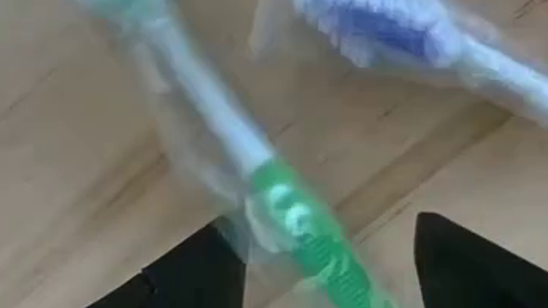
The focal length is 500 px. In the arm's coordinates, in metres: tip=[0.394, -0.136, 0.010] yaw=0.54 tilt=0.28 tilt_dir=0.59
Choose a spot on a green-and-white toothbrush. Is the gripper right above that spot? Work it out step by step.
Green-and-white toothbrush: pixel (279, 203)
Spot straight below the gripper: (325, 234)
Gap right in the picture ≈ -0.010 m
Gap up in the picture ≈ 0.009 m
Picture right, in the arm's axes = (cos(yaw), sin(yaw)) = (cos(0.54), sin(0.54)) = (0.858, 0.514)
Picture up, in the arm's axes = (-sin(yaw), cos(yaw)) = (-0.514, 0.858)
Move = gap right * picture right + gap up * picture up = -0.010 * (0.858, 0.514) + 0.009 * (-0.514, 0.858) = (-0.013, 0.003) m
Goal = tip + move = (0.394, -0.136) + (-0.013, 0.003) = (0.381, -0.133) m
Distance to move = sqrt((-0.013)^2 + 0.003^2) = 0.013 m
Lined up (within 0.02 m)? 0.013 < 0.02, so yes
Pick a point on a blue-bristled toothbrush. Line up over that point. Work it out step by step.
Blue-bristled toothbrush: pixel (479, 65)
Spot straight below the gripper: (325, 234)
Gap right in the picture ≈ 0.034 m
Gap up in the picture ≈ 0.037 m
Picture right, in the arm's axes = (cos(yaw), sin(yaw)) = (cos(0.54), sin(0.54)) = (0.858, 0.514)
Picture up, in the arm's axes = (-sin(yaw), cos(yaw)) = (-0.514, 0.858)
Move = gap right * picture right + gap up * picture up = 0.034 * (0.858, 0.514) + 0.037 * (-0.514, 0.858) = (0.010, 0.049) m
Goal = tip + move = (0.394, -0.136) + (0.010, 0.049) = (0.404, -0.087) m
Distance to move = sqrt(0.010^2 + 0.049^2) = 0.050 m
Lined up to begin with (within 0.02 m)? 0.050 >= 0.02, so no
